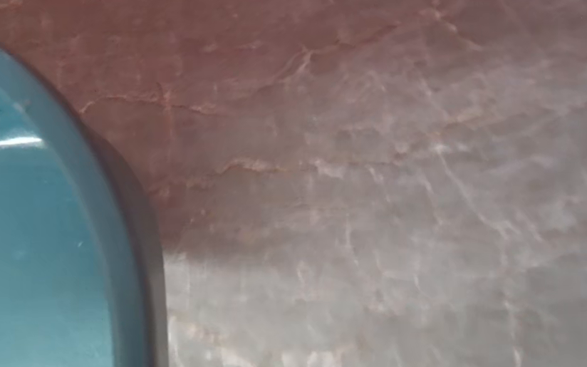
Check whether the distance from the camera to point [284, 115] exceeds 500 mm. no
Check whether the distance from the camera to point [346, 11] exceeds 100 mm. yes
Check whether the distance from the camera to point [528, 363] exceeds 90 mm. yes
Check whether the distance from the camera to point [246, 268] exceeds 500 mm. no
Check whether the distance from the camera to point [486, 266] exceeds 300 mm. no
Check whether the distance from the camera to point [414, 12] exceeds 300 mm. no
